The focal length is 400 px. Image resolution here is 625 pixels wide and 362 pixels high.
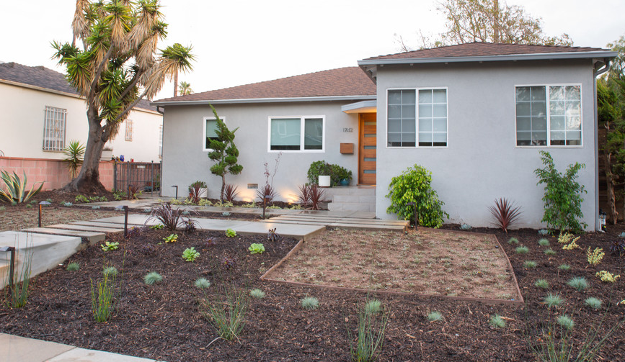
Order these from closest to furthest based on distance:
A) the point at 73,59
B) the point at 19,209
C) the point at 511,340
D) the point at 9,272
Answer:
the point at 511,340, the point at 9,272, the point at 19,209, the point at 73,59

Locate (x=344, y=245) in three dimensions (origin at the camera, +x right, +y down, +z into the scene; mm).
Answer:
(457, 916, 5716)

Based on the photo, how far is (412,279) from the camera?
428 cm

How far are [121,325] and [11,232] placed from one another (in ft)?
10.9

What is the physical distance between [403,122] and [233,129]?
18.4 ft

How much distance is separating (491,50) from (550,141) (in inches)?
86.4

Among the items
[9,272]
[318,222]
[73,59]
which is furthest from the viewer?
[73,59]

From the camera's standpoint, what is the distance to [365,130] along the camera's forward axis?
442 inches

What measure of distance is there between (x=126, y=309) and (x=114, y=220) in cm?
396

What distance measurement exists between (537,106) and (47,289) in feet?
27.6

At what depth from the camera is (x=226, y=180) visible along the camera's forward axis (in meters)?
12.0

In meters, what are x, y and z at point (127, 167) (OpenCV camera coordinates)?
(-6.15, -0.46, 13.39)

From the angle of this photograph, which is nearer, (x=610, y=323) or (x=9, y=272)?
(x=610, y=323)

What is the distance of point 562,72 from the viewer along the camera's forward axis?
7.83m

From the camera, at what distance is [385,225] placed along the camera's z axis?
7012mm

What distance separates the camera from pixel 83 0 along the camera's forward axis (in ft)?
39.3

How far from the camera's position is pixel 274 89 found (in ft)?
40.7

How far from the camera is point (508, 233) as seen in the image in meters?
7.43

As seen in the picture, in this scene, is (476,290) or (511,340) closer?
(511,340)

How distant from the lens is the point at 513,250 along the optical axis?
19.4ft

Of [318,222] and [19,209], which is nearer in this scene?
[318,222]

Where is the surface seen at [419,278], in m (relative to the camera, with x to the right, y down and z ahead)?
(1.14, 1.04, 4.31)

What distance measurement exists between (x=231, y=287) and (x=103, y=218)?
4.67 meters
